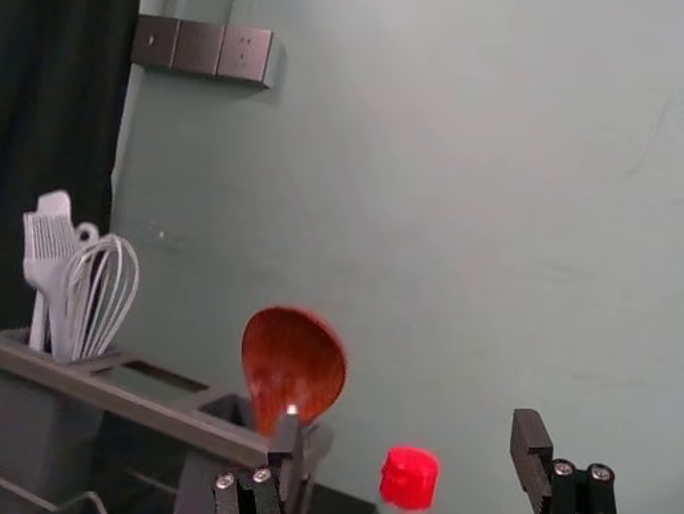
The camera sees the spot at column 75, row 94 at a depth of 91 cm.
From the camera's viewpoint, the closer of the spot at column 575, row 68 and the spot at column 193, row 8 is the spot at column 575, row 68.
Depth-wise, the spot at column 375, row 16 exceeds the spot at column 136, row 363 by 48 cm.
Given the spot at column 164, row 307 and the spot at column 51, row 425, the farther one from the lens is the spot at column 164, row 307.
